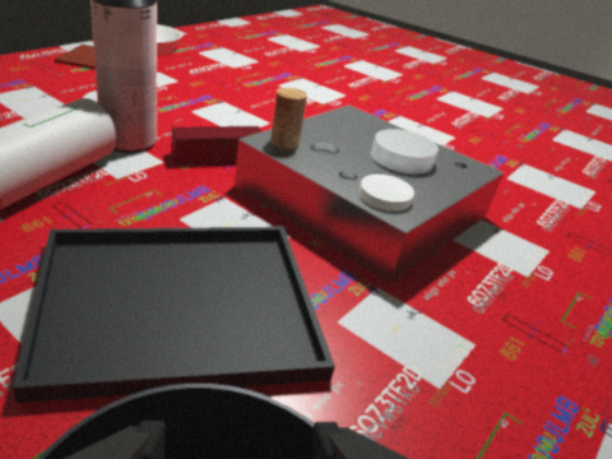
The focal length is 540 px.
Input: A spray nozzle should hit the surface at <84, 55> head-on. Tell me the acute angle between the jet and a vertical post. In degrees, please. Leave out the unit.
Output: 0
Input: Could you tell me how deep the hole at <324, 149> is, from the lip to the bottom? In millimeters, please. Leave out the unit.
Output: 6
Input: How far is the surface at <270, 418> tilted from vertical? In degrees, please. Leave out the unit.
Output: 1
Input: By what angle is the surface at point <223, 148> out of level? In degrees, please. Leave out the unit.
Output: 90
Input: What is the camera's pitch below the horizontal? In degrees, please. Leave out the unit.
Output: 34
